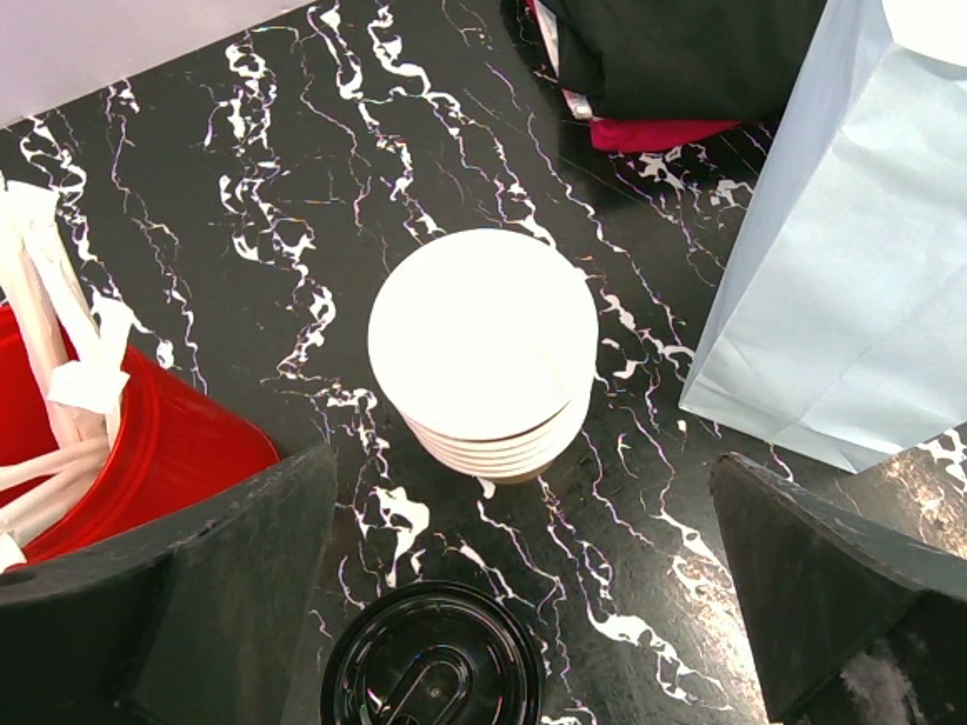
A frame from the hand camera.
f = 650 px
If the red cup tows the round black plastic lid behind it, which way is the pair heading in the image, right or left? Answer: Left.
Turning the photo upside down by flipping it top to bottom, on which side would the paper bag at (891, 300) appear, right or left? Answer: Right.
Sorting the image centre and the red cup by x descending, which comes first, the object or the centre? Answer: The centre.
